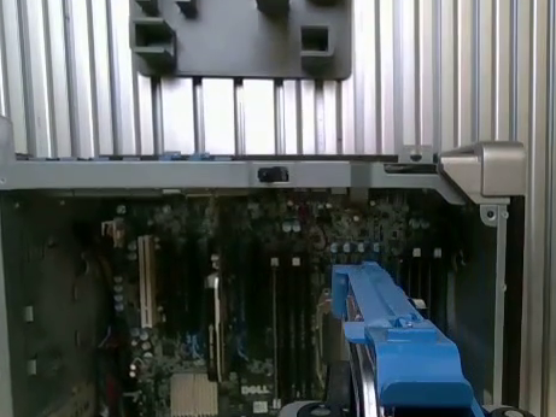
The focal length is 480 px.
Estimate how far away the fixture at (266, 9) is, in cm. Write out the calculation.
Actual size ≈ 20.8 cm
Edges: (130, 9), (351, 9)
Size in the image = 351 − 130 = 221 px
Depth = focal length × actual size / size in the image = 480 × 20.8 / 221 = 45.2 cm
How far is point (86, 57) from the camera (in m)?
0.449
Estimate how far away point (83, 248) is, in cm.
40.8
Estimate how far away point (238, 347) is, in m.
0.468
